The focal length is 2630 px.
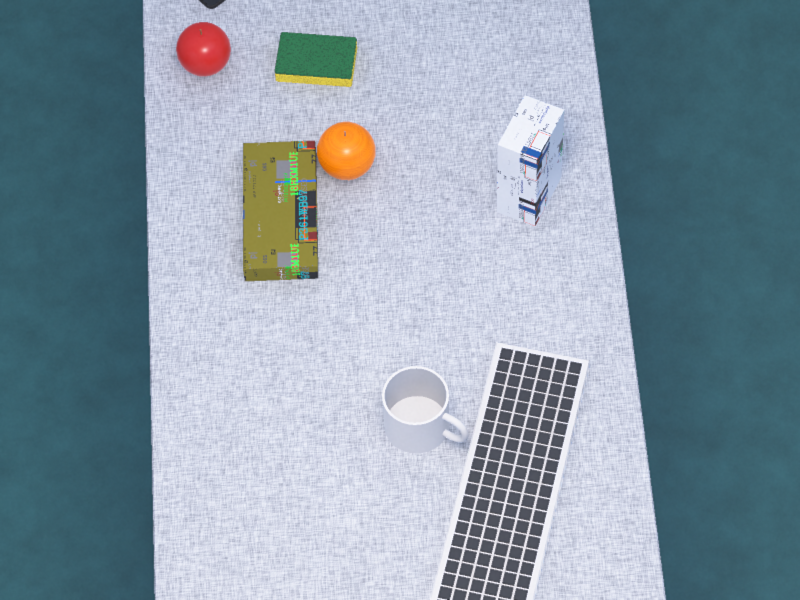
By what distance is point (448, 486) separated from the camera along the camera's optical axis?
346.5 cm

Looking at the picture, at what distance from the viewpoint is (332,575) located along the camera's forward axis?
3404mm

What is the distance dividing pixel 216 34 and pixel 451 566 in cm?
88.2

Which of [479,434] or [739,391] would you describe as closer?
[479,434]

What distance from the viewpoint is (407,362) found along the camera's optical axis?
356.2cm

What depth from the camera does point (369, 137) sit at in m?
3.68

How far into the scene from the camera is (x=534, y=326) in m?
3.59

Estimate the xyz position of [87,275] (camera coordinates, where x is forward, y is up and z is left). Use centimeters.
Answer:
(460.3, 4.3, 54.8)

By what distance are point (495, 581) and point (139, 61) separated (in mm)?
1772

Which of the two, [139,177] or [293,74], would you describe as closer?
[293,74]

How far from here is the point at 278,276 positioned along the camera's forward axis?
3625 mm

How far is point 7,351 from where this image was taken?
4529 millimetres

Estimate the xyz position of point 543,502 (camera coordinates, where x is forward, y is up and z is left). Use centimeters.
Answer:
(343.0, -26.4, -18.7)

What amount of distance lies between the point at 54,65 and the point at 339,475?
5.289 feet

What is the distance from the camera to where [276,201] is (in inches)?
144.09

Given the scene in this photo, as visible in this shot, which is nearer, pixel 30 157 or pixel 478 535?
pixel 478 535

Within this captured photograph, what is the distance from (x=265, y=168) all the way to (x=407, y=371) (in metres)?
0.41
